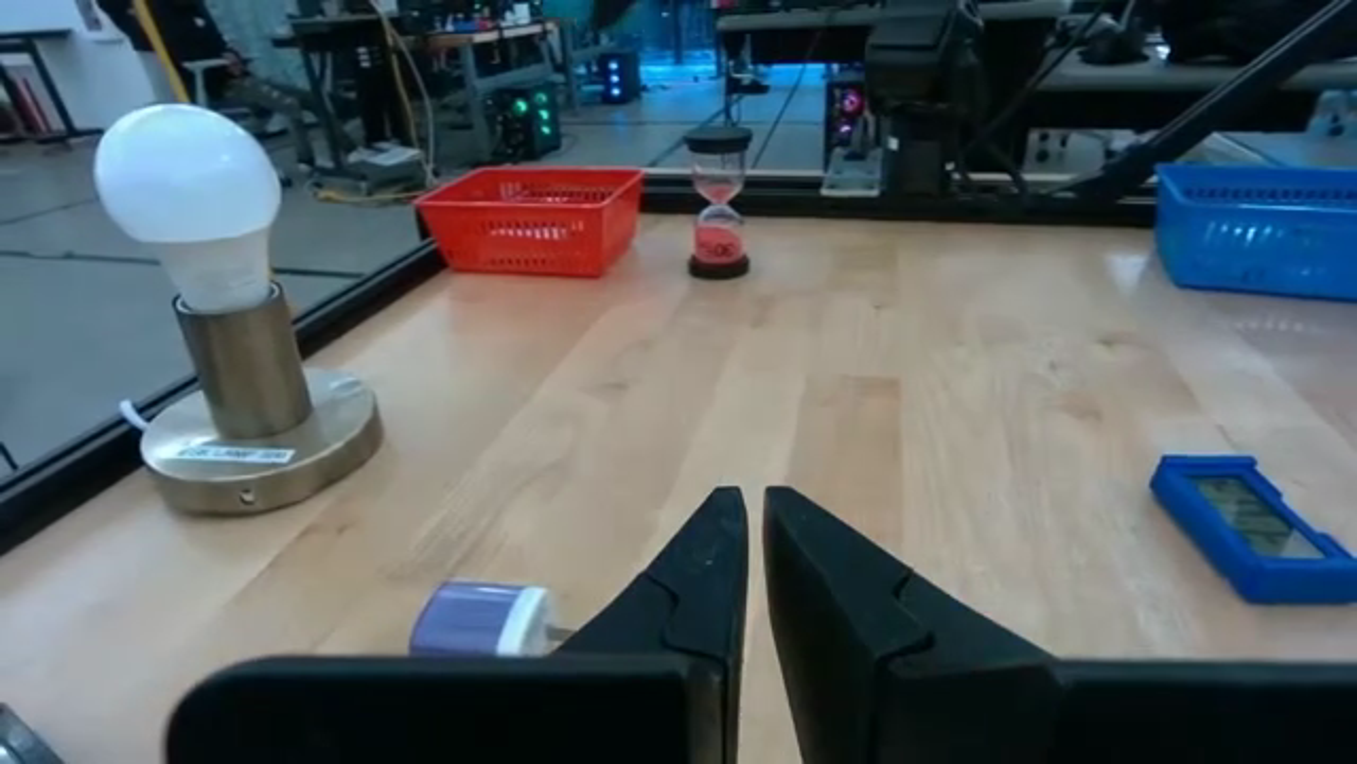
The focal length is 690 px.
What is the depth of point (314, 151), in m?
4.012
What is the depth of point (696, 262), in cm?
50.2
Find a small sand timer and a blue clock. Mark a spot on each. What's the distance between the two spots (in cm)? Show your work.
Small sand timer: at (717, 145), depth: about 46.0 cm
Blue clock: at (1283, 563), depth: about 21.9 cm
Difference across the image: about 27.8 cm
Depth difference = 46.0 - 21.9 = 24.1 cm
Straight-line distance = sqrt(difference across the image^2 + depth difference^2) = sqrt(27.8^2 + 24.1^2) = 36.8 cm
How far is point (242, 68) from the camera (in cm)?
361.7
